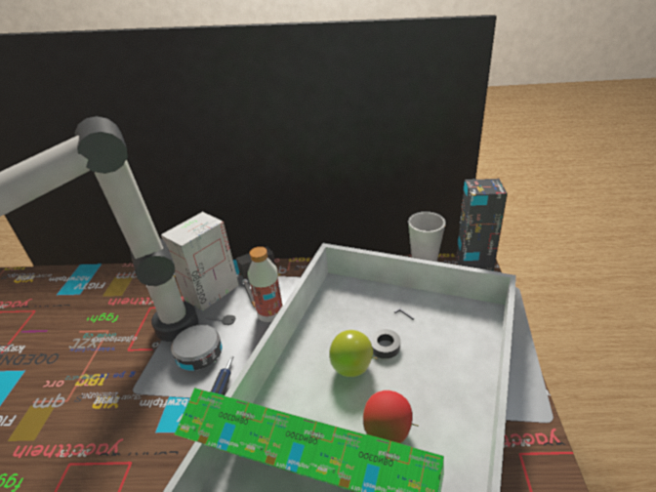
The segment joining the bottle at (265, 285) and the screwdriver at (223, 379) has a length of 18.0 cm.
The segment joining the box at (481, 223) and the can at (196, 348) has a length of 59.1 cm.
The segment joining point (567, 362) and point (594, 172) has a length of 149.0 cm.
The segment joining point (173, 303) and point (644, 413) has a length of 138.5 cm.
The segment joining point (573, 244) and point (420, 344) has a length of 152.1 cm.
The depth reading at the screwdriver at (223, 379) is 79.9 cm.
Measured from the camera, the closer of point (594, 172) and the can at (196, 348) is the can at (196, 348).
